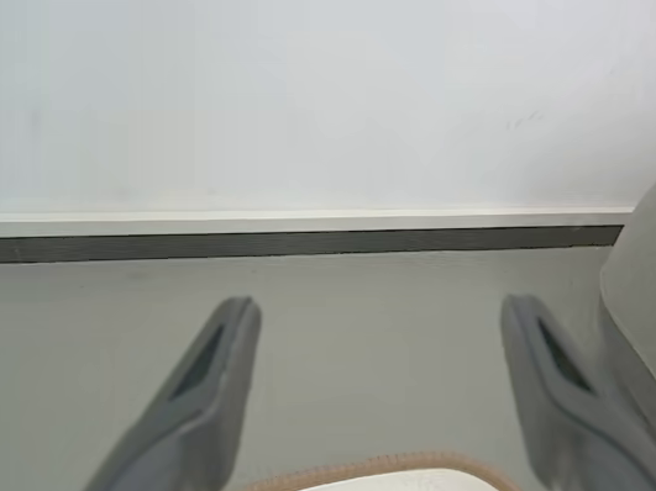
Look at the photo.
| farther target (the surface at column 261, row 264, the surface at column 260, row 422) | surface at column 261, row 264 |
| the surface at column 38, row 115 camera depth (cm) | 65.1 |
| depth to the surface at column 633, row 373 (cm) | 61.6 |
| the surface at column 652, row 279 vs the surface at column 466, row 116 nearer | surface at column 652, row 279 |
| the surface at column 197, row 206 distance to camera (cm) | 75.3 |
